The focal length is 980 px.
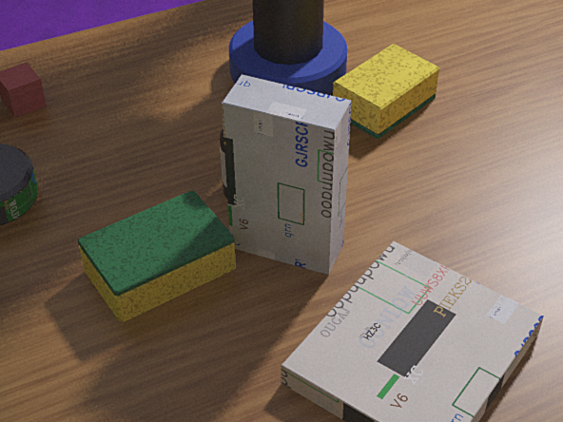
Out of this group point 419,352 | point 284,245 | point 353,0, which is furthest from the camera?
point 353,0

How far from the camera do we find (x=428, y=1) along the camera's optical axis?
1.16 meters

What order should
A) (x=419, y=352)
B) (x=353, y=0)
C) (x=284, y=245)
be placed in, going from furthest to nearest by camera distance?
(x=353, y=0) → (x=284, y=245) → (x=419, y=352)

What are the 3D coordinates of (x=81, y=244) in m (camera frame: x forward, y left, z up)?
(0.819, 0.166, -0.028)

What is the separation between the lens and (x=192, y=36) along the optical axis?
1105 millimetres

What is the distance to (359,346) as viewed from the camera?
759mm

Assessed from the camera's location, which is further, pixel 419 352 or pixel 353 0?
pixel 353 0

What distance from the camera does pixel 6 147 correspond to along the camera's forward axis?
915mm

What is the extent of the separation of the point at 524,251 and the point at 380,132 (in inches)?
7.78

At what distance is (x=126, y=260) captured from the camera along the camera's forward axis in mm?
805

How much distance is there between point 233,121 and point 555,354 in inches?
12.58

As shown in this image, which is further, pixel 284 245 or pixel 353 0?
pixel 353 0

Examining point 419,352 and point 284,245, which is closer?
point 419,352

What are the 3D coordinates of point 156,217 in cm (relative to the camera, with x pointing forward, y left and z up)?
(84.1, 10.7, -0.5)

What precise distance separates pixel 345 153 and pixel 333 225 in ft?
0.21

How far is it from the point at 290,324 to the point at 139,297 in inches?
4.93

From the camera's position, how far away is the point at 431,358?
0.75m

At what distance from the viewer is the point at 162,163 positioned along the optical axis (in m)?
0.95

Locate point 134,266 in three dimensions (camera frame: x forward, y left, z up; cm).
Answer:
(80.1, 11.9, -4.5)

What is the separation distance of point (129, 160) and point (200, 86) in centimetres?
13.3

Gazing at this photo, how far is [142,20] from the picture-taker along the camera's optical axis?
44.43 inches

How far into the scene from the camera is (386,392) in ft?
2.39

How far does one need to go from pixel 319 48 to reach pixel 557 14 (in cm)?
31.6
